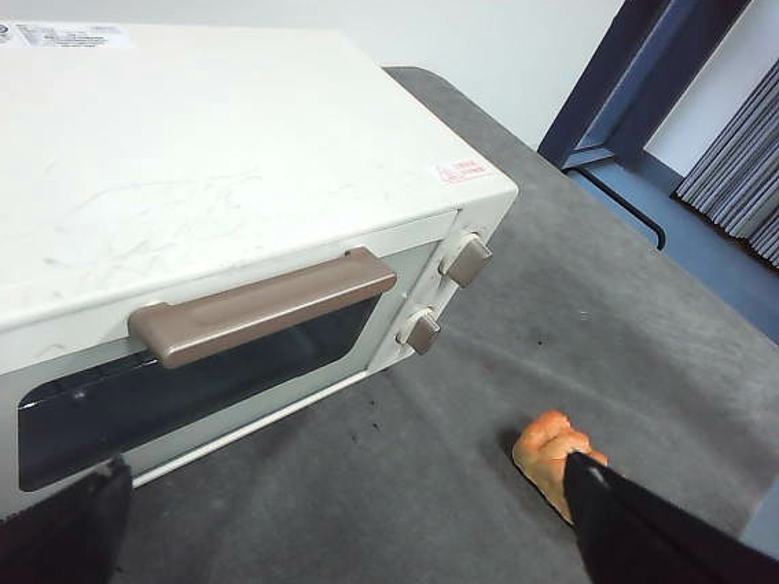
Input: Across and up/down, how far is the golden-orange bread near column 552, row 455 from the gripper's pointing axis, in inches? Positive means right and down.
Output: (6, 8)
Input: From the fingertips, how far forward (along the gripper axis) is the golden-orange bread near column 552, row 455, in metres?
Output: 0.32
